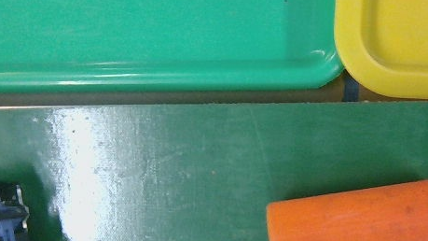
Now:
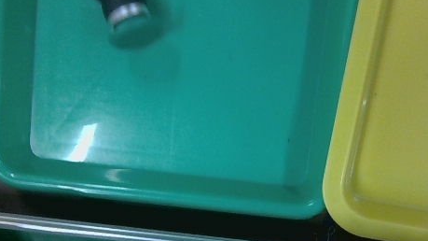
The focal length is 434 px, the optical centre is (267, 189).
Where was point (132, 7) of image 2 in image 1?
out of view
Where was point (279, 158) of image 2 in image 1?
[277, 24]
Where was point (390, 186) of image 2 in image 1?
[420, 42]
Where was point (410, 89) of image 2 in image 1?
out of view
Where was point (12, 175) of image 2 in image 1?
out of view
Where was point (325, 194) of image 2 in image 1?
[340, 46]
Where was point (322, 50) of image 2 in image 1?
out of view
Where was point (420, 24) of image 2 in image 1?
out of view
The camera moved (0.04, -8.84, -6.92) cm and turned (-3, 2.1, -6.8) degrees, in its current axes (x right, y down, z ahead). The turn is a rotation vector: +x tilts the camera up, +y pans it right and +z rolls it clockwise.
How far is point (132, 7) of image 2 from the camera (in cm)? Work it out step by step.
In image 1: out of view, so can't triangulate
Depth by eye ≈ 28.4 cm
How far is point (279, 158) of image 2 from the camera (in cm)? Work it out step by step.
In image 1: (277, 24)
Lens distortion: small
Corrected for the turn = (277, 24) rotated by (3, -2.1, 6.8) degrees = (282, -1)
Parallax in y = -1 - 158 = -159 px
Pixels from centre = -1 - 189 = -190 px
Depth = (focal length · move down - pixels from centre · move ahead) / parallax = (434 · (-8.84) - (-190) · (-6.92)) / (-159) = (-3836.56 - 1314.8) / (-159) = -5151.36 / (-159) = 32.4 cm
